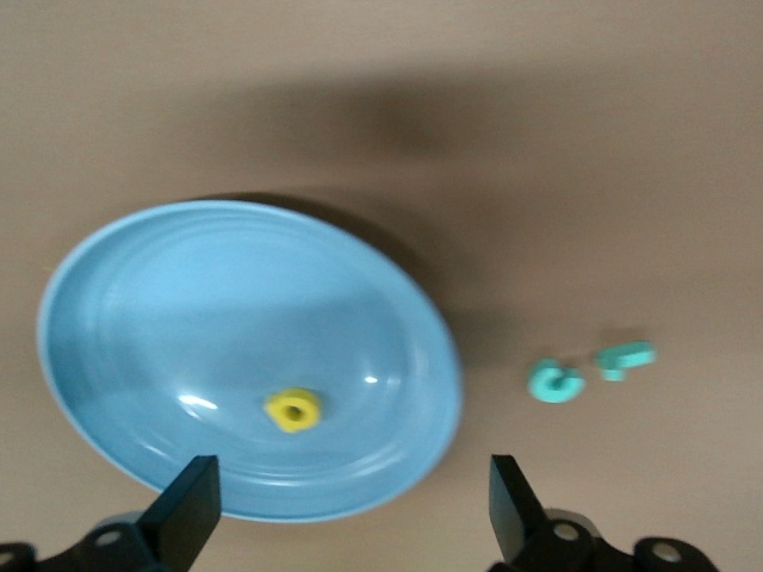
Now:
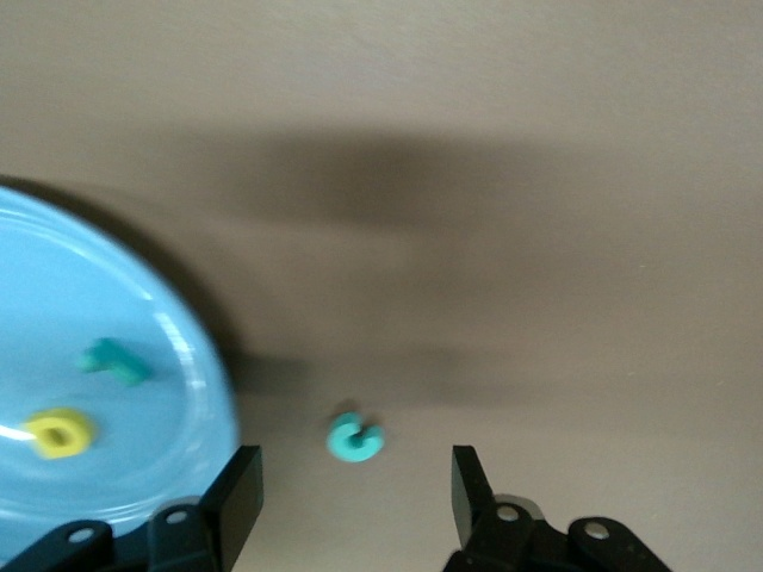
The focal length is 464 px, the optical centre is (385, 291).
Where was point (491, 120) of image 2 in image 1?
[691, 46]
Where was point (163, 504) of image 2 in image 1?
[390, 460]
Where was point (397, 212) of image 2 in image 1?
[593, 159]
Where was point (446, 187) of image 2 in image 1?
[642, 125]
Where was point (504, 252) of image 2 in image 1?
[704, 177]
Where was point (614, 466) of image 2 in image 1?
out of view
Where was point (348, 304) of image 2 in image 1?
[547, 256]
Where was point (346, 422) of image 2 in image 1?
[545, 367]
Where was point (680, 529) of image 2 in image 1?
out of view
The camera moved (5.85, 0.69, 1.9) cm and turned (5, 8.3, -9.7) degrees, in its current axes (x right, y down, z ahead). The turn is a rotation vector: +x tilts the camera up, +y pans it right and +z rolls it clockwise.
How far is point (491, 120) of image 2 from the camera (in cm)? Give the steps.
Same point in image 1: (691, 46)
Lens distortion: small
With the camera's turn undone = (691, 46) rotated by (-5, -8.3, 9.7) degrees = (623, 155)
Shift in x = 623 - 491 = 132 px
Pixels from centre = 623 - 385 = 238 px
Depth = (focal length * move right - pixels from centre * move ahead) / shift = (464 * 5.85 - 238 * 1.9) / 132 = (2714.4 - 452.2) / 132 = 2262.2 / 132 = 17.1 cm
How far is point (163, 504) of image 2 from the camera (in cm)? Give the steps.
Same point in image 1: (390, 460)
Lens distortion: small
With the camera's turn undone = (390, 460) rotated by (-5, -8.3, 9.7) degrees = (288, 503)
Shift in x = 288 - 163 = 125 px
Pixels from centre = 288 - 385 = -97 px
Depth = (focal length * move right - pixels from centre * move ahead) / shift = (464 * 5.85 - (-97) * 1.9) / 125 = (2714.4 - (-184.3)) / 125 = 2898.7 / 125 = 23.2 cm
